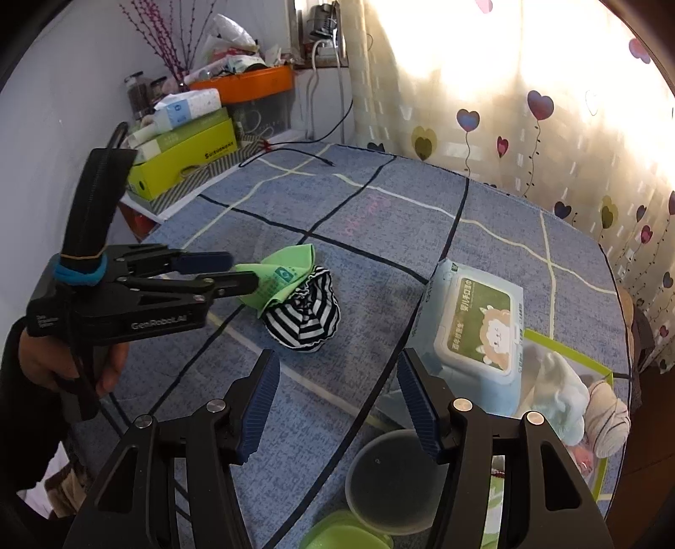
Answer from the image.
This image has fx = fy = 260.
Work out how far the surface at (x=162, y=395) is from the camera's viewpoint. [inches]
roughly 7.9 in
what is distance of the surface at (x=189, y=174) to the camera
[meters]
roughly 0.468 m
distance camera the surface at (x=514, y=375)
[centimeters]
roughly 13.7 cm
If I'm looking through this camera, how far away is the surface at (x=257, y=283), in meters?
roughly 0.202 m
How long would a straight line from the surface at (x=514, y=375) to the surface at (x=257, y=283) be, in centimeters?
roughly 20.3 cm
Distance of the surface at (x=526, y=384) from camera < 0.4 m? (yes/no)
yes
